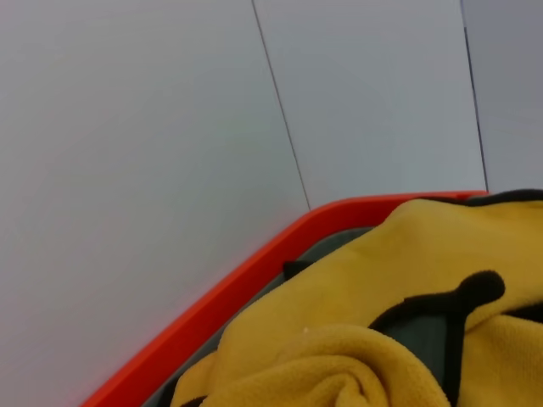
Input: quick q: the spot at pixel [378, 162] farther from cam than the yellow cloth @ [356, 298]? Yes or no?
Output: yes
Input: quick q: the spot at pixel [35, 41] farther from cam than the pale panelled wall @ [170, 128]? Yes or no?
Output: no
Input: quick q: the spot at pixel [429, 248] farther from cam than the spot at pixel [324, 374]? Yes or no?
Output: yes
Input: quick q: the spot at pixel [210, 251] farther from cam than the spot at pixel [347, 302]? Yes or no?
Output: yes
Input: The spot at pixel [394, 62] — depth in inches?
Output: 20.3 inches
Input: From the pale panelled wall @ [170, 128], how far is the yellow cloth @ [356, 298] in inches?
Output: 6.2 inches
